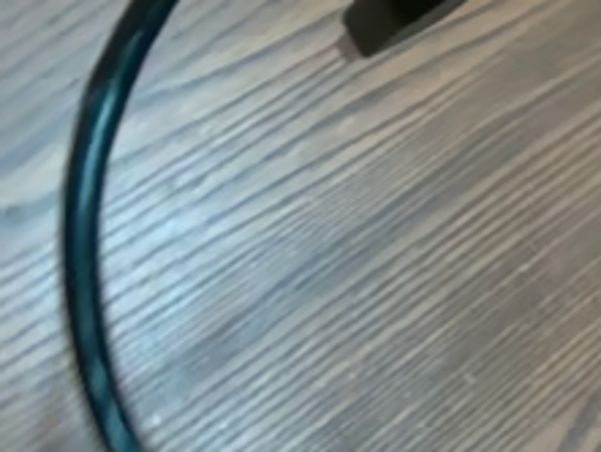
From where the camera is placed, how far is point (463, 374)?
0.922 feet

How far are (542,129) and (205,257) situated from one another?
12.8cm

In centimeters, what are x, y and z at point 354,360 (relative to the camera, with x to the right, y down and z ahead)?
(1.7, 4.2, 27.5)

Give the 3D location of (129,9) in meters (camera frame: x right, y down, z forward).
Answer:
(-0.054, -0.069, 0.286)

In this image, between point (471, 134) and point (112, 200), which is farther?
point (471, 134)

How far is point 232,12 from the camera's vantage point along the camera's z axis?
294 millimetres

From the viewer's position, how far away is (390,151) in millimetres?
294

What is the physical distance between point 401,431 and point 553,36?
0.504 feet

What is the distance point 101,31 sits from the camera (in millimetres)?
283

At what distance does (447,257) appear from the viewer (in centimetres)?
28.9

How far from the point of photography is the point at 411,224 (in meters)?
0.29

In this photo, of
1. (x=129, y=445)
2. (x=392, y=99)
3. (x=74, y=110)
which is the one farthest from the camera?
(x=392, y=99)

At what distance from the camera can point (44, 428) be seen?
25.2cm

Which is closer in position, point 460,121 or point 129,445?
point 129,445

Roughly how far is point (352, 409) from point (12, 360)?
10.0 cm

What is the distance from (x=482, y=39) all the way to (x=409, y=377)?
0.12m

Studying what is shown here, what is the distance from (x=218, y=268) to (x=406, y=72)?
0.09 m

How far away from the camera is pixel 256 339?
0.27 metres

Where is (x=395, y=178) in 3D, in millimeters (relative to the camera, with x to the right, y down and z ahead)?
(32, -16, 292)

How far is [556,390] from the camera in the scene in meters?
0.29

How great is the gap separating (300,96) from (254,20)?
3.0 cm

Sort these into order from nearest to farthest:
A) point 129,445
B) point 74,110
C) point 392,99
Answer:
point 129,445, point 74,110, point 392,99

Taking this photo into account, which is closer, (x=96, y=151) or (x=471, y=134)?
(x=96, y=151)
